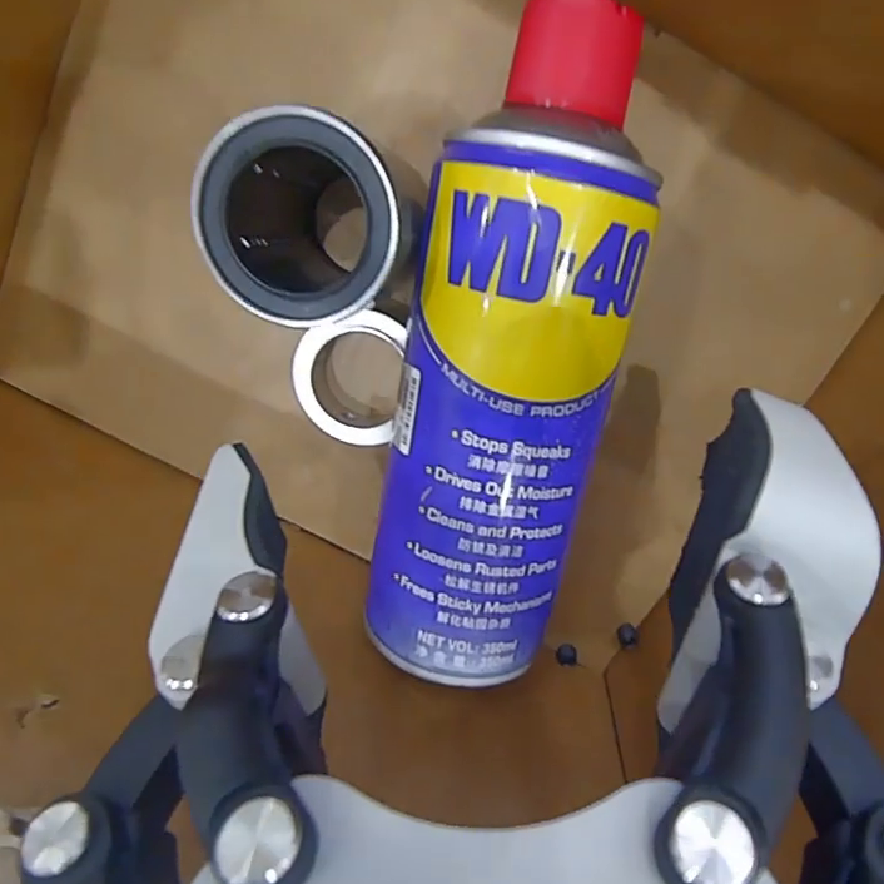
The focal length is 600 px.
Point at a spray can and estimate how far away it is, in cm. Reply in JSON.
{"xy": [545, 202], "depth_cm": 13.9}
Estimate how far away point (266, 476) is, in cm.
23.6
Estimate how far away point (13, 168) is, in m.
0.195
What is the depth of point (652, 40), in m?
0.180
